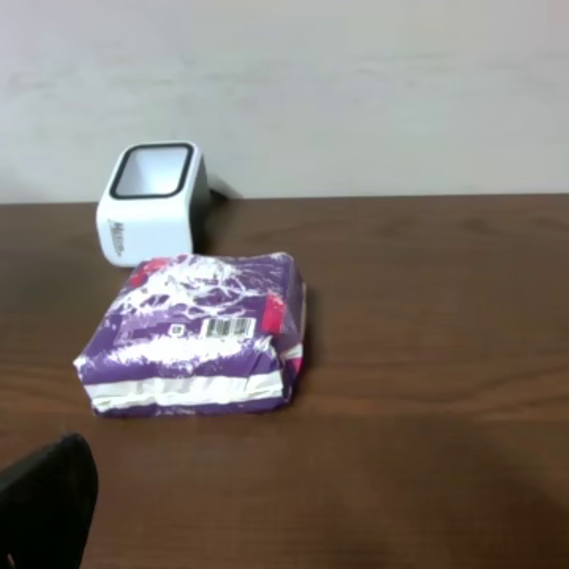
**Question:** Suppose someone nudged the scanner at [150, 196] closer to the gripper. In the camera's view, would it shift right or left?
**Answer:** right

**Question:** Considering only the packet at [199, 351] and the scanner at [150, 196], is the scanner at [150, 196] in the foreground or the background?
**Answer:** the background

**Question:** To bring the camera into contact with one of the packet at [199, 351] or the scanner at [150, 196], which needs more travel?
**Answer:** the scanner

